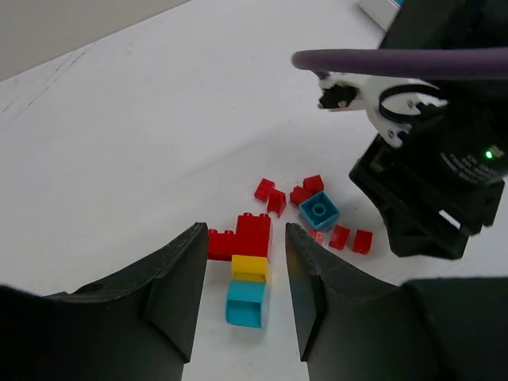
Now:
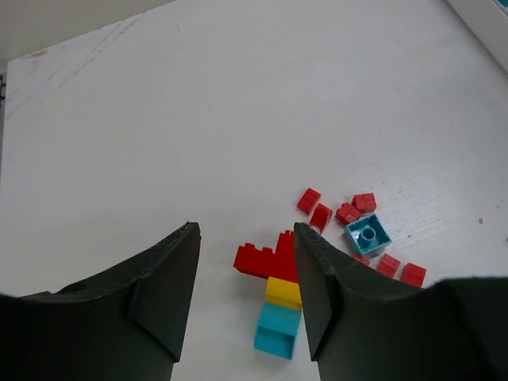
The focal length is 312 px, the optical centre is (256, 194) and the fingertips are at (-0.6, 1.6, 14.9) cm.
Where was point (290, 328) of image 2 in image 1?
[255, 296]
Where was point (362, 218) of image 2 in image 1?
[312, 197]
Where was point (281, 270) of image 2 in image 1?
[243, 248]
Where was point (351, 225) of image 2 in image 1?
[303, 204]
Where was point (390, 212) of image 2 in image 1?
[336, 189]
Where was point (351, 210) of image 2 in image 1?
[302, 192]
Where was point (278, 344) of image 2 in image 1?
[248, 315]
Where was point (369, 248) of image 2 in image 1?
[321, 221]
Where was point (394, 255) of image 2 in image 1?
[344, 225]
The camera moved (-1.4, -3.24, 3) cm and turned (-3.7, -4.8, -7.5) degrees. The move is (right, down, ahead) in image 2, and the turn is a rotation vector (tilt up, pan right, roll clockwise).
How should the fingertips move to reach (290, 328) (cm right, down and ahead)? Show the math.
Same point in image 1: (255, 296)
Lens distortion: small
With the camera's turn undone = (255, 296) rotated by (3.7, 4.8, 7.5) degrees = (269, 275)
Parallax in y = 275 - 328 = -53 px
Pixels from centre = 275 - 194 = 81 px
Depth = (focal length × move down - pixels from centre × move ahead) / parallax = (312 × (-3.24) - 81 × 3) / (-53) = (-1010.88 - 243) / (-53) = -1253.88 / (-53) = 23.7 cm
Right of the camera = (x - centre x) × depth / focal length = (290 - 256) × 23.7 / 312 = 2.6 cm
Down from the camera = (y - centre y) × depth / focal length = (328 - 194) × 23.7 / 312 = 10.2 cm
From the fingertips = (right, down, depth) - fingertips = (2.6, 10.2, 23.7) - (-0.6, 1.6, 14.9) = (3.2, 8.6, 8.8) cm
Is that point where the fingertips would close? no
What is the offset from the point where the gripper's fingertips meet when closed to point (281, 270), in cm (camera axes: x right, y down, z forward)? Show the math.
Same point in image 1: (243, 248)
Lens distortion: small
With the camera's turn undone = (243, 248) rotated by (3.7, 4.8, 7.5) degrees = (264, 227)
Parallax in y = 227 - 270 = -43 px
Pixels from centre = 227 - 194 = 33 px
Depth = (focal length × move down - pixels from centre × move ahead) / parallax = (312 × (-3.24) - 33 × 3) / (-43) = (-1010.88 - 99) / (-43) = -1109.88 / (-43) = 25.8 cm
Right of the camera = (x - centre x) × depth / focal length = (281 - 256) × 25.8 / 312 = 2.1 cm
Down from the camera = (y - centre y) × depth / focal length = (270 - 194) × 25.8 / 312 = 6.3 cm
From the fingertips = (right, down, depth) - fingertips = (2.1, 6.3, 25.8) - (-0.6, 1.6, 14.9) = (2.7, 4.7, 10.9) cm
Is that point where the fingertips would close? no
